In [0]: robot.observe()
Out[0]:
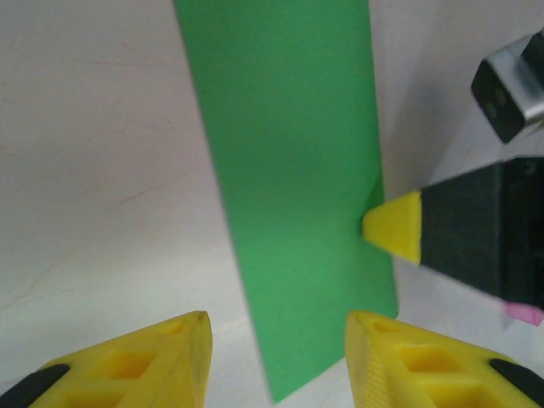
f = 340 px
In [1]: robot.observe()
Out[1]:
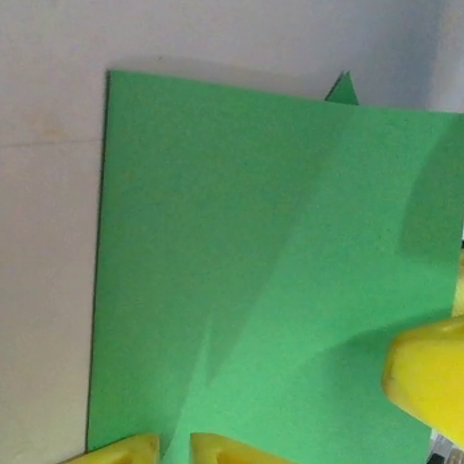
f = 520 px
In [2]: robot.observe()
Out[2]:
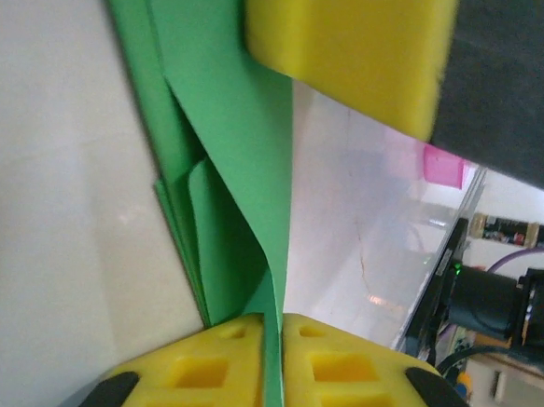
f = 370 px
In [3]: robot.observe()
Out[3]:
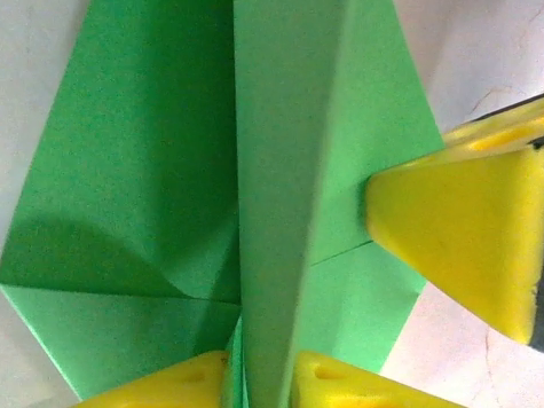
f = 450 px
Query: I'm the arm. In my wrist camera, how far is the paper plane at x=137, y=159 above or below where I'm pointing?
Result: Up by 4.2 centimeters
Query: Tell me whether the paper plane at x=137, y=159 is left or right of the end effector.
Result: Left
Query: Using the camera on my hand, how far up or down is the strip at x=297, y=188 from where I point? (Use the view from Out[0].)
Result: Up by 0.8 centimeters
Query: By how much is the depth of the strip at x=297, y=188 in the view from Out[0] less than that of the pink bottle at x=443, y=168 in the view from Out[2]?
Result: 5.9 centimeters
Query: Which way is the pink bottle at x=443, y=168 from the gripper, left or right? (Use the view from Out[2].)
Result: Right
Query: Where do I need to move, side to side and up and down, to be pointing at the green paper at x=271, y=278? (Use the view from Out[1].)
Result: Right by 1.9 centimeters; up by 2.5 centimeters
